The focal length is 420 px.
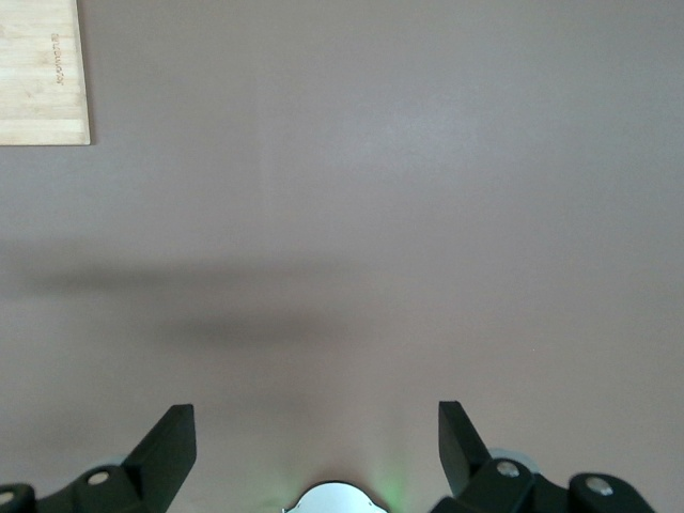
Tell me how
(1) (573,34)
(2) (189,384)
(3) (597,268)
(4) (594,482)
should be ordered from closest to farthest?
(4) (594,482) < (1) (573,34) < (3) (597,268) < (2) (189,384)

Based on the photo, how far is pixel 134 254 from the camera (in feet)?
2.169

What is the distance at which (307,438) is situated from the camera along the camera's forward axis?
2.313ft

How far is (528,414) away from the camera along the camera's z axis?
0.687 meters

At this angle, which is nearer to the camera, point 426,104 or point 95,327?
point 426,104

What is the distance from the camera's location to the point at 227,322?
675mm

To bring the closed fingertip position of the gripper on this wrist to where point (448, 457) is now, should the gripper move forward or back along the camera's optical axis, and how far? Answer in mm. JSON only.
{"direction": "back", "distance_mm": 30}

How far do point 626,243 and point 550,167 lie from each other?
0.562 ft

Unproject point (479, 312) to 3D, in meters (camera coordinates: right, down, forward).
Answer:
(0.215, 0.087, 0.661)

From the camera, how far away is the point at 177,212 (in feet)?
2.126

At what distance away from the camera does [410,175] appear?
0.630 m

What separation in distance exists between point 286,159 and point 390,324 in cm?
30.6

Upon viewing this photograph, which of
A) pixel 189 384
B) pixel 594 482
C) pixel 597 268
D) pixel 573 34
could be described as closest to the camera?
pixel 594 482

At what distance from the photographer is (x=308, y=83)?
24.10 inches

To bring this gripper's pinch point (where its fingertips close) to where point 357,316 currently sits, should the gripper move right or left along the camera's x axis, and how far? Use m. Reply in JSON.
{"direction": "right", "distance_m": 0.031}

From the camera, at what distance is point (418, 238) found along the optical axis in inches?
25.39

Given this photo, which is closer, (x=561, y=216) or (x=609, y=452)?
(x=561, y=216)

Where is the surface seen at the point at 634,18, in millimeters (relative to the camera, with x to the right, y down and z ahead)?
(413, -342, 586)

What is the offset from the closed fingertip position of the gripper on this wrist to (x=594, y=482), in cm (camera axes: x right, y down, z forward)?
(6.9, -0.7, -6.8)

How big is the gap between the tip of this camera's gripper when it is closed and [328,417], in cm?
57.3

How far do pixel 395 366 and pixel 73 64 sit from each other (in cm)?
68.1

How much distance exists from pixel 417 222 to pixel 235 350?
36.0cm

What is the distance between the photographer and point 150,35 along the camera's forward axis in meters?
0.607

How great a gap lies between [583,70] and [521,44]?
0.099 m

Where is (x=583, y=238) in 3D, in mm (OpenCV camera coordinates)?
(370, -30, 638)

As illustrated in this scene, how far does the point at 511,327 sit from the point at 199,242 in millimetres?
518
